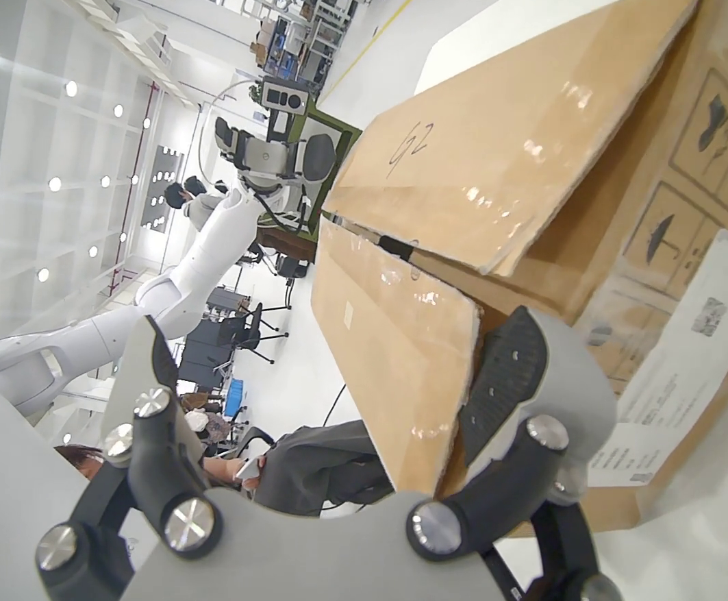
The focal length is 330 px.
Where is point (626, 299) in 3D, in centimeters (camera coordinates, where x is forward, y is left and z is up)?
(12.5, -9.5, 0.0)

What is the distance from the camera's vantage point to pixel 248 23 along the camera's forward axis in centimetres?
450.2

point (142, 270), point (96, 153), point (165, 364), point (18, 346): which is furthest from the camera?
point (142, 270)

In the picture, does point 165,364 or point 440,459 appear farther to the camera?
point 440,459

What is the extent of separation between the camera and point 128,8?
388.9cm

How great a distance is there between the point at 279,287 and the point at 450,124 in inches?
168.76

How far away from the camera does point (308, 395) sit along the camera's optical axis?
2.576m

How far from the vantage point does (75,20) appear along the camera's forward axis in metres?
3.507

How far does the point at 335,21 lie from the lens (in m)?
4.710

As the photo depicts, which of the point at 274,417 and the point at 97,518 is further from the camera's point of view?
the point at 274,417

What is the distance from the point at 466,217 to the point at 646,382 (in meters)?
0.107

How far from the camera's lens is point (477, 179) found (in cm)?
14.6

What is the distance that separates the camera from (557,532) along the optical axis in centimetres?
7.2

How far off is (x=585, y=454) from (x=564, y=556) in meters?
0.022

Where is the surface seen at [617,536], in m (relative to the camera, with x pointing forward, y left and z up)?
(0.215, -0.167, -0.155)

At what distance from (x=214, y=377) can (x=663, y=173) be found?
4.847 meters

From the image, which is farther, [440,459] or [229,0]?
[229,0]

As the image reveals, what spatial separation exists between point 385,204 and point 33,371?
608 millimetres

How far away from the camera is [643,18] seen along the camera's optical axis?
0.107 meters

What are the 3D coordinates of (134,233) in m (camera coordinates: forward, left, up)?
(5.492, 4.250, 1.210)

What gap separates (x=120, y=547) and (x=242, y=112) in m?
6.745

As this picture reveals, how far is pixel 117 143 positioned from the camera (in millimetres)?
4872

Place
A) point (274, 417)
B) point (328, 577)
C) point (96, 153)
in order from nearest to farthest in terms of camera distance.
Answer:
point (328, 577) < point (274, 417) < point (96, 153)
